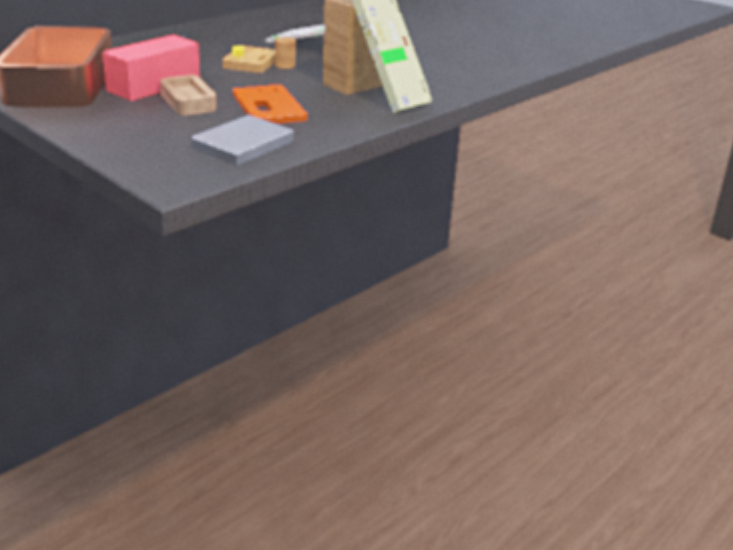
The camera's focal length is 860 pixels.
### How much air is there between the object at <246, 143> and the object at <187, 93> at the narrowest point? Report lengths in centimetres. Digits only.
7.0

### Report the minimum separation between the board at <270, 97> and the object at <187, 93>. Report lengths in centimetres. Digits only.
3.3

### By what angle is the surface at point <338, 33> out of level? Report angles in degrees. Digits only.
90

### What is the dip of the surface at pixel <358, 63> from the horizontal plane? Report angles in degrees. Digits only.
90

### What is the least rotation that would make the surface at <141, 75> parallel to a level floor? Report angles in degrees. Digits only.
90

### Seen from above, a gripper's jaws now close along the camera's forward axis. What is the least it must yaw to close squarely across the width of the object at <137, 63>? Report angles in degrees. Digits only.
50

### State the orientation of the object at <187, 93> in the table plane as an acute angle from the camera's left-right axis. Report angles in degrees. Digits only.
62

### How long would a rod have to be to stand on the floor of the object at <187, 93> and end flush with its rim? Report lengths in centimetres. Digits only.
1.2

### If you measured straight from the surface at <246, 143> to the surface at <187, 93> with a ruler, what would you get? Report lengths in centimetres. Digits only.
20.2

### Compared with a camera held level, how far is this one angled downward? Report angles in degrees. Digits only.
32

